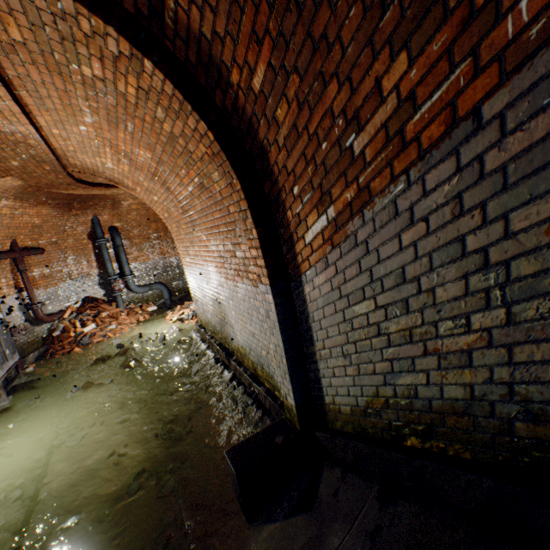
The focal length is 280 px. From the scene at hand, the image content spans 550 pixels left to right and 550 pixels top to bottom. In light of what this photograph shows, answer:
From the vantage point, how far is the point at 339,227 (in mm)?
1850

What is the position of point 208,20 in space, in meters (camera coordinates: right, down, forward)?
(-0.42, -1.59, 1.72)

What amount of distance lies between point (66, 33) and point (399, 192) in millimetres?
2659

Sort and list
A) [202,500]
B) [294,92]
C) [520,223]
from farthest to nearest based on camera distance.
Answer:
1. [202,500]
2. [294,92]
3. [520,223]

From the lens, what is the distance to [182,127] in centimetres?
262

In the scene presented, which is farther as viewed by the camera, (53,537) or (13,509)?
(13,509)

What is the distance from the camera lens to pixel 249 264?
10.9 feet

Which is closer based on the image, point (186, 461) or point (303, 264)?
point (303, 264)

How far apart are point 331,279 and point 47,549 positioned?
14.0 ft

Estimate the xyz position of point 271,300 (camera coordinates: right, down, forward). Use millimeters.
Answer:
(-36, 237, 2576)

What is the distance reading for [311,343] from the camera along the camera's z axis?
259cm

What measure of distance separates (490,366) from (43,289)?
1072cm

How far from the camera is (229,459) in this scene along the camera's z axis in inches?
103

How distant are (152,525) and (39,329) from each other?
24.8 ft

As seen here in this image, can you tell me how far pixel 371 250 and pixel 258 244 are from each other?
108 centimetres

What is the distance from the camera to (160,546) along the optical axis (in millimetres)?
2824

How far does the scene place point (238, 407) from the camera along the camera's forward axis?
13.7 feet

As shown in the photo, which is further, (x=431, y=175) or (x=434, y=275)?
(x=434, y=275)

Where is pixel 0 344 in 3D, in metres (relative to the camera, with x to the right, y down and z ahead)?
(-5.85, 1.47, 5.86)

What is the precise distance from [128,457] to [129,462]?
12 centimetres

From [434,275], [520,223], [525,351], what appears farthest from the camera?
[434,275]

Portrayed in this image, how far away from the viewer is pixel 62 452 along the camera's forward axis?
4.48m

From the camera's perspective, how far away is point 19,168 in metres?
4.88
